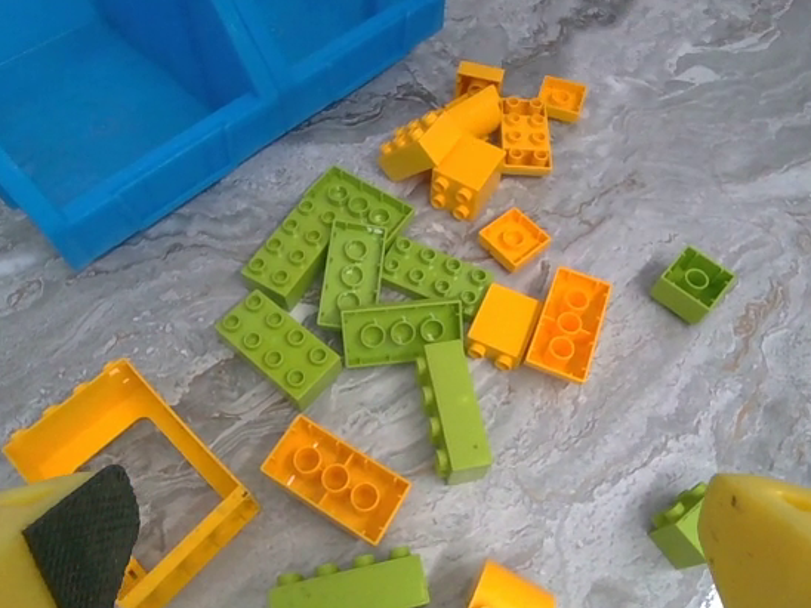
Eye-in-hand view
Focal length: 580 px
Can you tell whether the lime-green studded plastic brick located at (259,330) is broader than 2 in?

Nope

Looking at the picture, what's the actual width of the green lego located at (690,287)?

3.3 cm

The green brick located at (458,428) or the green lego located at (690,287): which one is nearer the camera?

The green brick

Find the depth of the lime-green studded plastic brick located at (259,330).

30.8 cm

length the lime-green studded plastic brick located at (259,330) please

6.5 cm

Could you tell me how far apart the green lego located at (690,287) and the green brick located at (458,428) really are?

16.1 cm

